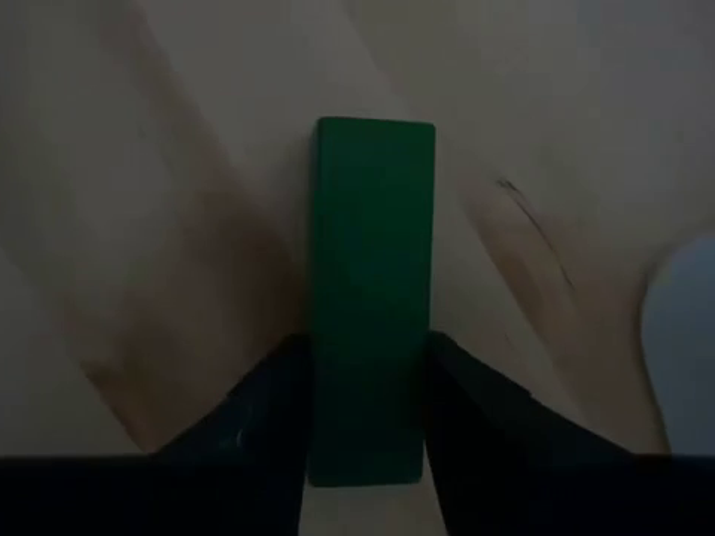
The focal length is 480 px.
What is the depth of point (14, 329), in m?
0.09
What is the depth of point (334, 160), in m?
0.09
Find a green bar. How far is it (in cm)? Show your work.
Location: (371, 188)
Endpoints: (361, 484), (375, 121)
Size in the image = sqrt((375 - 361)**2 + (484 - 121)**2) = 363 px
Physical size ~ 7.1 cm
Distance from the camera = focal length * physical size / size in the image = 480 * 7.1 / 363 = 9.4 cm
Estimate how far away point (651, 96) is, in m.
0.11
